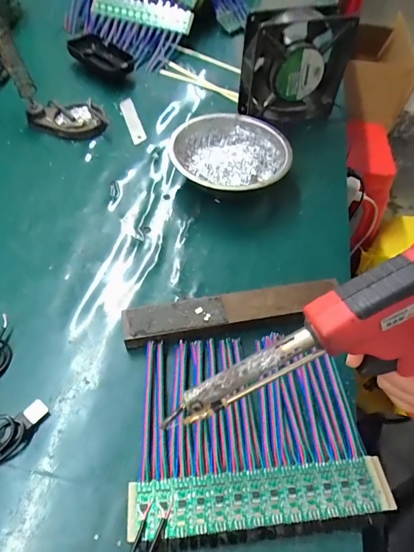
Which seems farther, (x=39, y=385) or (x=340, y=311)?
(x=39, y=385)

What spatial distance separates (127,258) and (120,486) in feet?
0.64

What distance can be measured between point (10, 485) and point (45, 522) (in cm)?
3.5

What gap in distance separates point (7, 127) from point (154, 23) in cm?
32.2

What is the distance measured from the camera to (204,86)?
23.39 inches

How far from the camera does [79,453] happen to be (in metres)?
0.27

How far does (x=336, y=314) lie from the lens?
0.703 ft

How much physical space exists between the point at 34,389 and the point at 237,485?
164mm

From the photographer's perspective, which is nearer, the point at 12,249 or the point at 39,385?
the point at 39,385

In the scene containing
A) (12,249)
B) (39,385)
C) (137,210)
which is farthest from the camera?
(137,210)

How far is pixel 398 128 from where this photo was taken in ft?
4.48

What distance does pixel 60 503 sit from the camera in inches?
9.84

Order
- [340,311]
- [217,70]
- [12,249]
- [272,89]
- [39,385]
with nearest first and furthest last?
[340,311] → [39,385] → [12,249] → [272,89] → [217,70]

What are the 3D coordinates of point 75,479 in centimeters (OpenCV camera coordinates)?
(-8.8, 13.5, 25.8)

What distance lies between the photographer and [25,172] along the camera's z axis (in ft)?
1.44

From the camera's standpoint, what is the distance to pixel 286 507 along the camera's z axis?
0.818 feet

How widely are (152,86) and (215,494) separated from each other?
0.55m

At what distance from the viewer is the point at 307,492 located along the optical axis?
0.837 feet

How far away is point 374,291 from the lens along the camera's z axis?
0.21 metres

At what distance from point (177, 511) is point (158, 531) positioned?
0.02 m

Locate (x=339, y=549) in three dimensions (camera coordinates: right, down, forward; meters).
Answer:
(0.082, 0.170, 0.241)

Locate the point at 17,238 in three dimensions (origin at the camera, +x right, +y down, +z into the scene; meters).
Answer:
(-0.185, -0.037, 0.380)

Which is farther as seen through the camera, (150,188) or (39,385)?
(150,188)
